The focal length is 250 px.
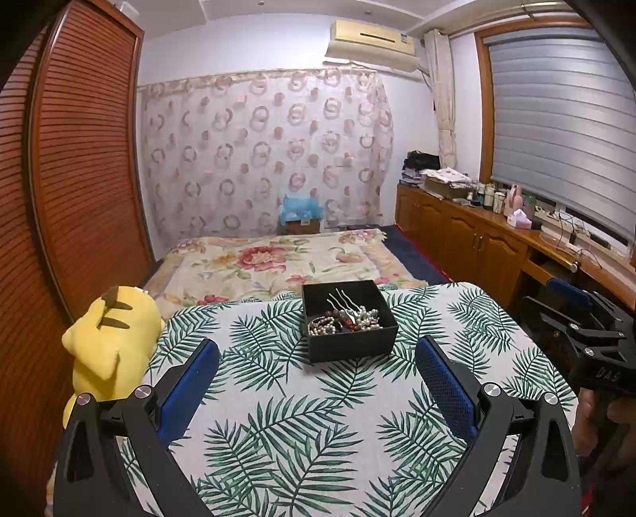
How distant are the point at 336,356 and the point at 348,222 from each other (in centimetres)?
208.6

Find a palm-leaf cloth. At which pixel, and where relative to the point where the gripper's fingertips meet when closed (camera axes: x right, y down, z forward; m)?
(302, 430), offset (-0.017, 0.152, 0.112)

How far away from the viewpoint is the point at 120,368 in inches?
15.74

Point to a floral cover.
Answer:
(278, 259)

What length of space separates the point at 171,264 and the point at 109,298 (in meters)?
0.677

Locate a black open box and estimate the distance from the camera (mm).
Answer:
(350, 342), 322 mm

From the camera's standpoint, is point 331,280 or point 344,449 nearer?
point 344,449

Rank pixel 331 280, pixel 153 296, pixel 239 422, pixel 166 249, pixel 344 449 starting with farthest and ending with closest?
pixel 166 249 → pixel 331 280 → pixel 153 296 → pixel 239 422 → pixel 344 449

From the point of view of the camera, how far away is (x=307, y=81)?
166.9 cm

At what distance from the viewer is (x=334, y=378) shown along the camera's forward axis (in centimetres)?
31.2

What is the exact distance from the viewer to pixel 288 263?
1.233 metres

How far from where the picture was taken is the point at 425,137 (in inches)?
81.37

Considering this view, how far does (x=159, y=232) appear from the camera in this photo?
1.968m

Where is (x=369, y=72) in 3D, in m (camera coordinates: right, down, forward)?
(0.483, -1.833, 1.679)

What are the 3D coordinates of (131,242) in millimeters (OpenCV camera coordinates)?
(-924, -140, 954)

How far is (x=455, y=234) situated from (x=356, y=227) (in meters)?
0.995

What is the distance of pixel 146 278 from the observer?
1029 mm

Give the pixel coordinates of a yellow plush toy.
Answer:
(109, 338)

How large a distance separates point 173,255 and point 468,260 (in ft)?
6.163

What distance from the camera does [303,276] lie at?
1103 millimetres

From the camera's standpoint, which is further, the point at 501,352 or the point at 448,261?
the point at 448,261
